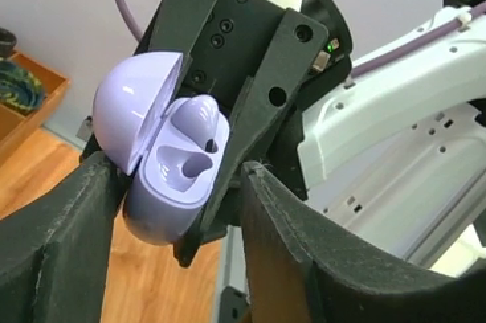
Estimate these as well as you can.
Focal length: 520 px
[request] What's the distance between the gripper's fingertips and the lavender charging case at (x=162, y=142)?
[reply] 1.1 cm.
